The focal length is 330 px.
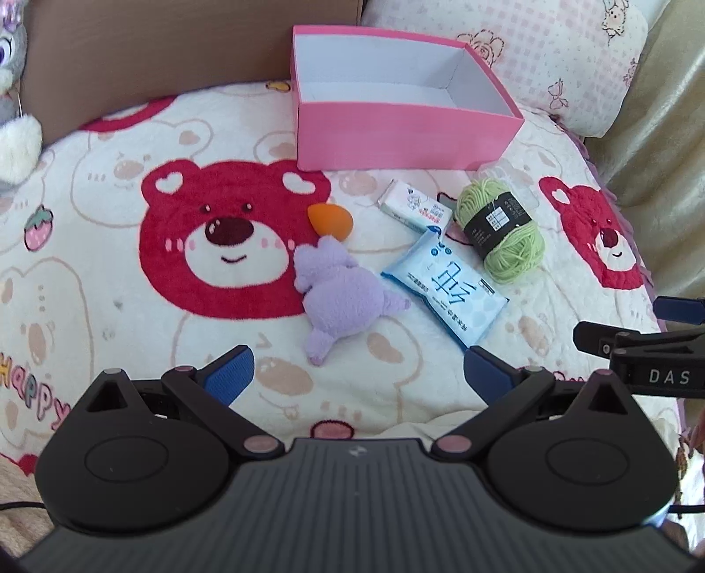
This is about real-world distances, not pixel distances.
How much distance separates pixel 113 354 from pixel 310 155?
1.031 feet

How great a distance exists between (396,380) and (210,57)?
51.8 centimetres

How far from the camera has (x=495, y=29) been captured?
419 mm

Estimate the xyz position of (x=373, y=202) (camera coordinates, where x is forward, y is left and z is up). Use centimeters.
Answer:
(39.9, -2.2, 9.0)

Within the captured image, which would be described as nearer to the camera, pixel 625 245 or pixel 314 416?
pixel 314 416

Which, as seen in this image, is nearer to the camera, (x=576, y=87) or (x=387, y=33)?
(x=387, y=33)

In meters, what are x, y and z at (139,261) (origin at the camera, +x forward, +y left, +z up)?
(0.310, 0.241, 0.016)

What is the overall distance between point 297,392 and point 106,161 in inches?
16.62

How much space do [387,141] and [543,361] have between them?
0.318 m

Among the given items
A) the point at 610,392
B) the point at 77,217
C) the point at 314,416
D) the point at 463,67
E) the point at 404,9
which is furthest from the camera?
the point at 463,67

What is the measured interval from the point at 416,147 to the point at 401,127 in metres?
0.044

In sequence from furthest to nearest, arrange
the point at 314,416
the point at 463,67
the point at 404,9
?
the point at 463,67
the point at 404,9
the point at 314,416

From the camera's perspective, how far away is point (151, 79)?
1.265 feet

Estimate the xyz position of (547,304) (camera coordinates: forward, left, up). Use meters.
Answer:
(0.366, -0.242, -0.036)

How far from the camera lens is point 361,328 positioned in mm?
303

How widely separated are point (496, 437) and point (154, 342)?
12.26 inches

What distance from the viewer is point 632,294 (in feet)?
1.299

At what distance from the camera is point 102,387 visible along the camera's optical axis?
0.264ft

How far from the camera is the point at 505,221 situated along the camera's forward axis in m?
0.334

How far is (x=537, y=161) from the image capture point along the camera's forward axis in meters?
0.489

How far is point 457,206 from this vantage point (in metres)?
0.382

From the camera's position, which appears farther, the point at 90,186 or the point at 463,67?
the point at 463,67

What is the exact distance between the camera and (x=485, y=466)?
6.1cm
